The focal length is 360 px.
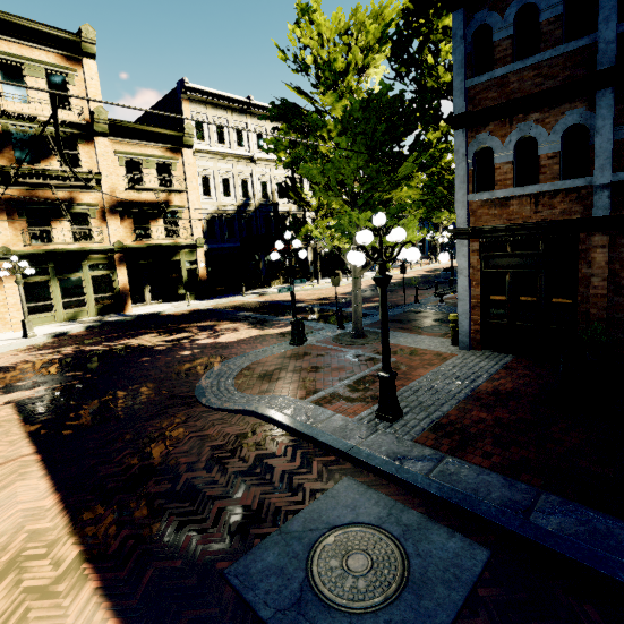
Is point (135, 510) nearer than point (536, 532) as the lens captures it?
No

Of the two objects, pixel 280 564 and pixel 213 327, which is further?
pixel 213 327

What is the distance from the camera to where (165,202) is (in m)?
23.3

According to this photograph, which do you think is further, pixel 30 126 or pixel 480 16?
pixel 30 126

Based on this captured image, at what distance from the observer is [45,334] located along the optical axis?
17429 mm

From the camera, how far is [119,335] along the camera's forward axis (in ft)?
54.3

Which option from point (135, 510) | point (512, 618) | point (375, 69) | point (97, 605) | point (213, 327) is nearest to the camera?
point (512, 618)

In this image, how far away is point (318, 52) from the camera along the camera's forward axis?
9.67 metres

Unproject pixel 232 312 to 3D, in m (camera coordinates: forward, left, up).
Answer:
(20.25, 4.33, 0.05)

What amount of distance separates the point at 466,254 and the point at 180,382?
8423mm

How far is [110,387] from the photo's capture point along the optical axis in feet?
33.2

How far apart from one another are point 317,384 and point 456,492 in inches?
172

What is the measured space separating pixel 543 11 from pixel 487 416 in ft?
28.4

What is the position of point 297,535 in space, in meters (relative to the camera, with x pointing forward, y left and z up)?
(4.43, 0.16, -2.62)

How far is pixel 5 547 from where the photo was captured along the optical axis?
15.6 feet

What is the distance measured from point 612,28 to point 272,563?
10.6 metres

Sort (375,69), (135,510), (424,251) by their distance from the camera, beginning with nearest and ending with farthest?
(135,510)
(375,69)
(424,251)

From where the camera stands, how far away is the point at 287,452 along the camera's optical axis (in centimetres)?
619

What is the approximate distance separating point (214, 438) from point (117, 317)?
16601 mm

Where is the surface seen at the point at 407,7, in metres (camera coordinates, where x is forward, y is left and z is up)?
(16.50, -4.58, 14.65)

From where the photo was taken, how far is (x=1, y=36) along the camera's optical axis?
56.6ft

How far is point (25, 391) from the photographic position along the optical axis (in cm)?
1044

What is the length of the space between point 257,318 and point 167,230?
10611 millimetres
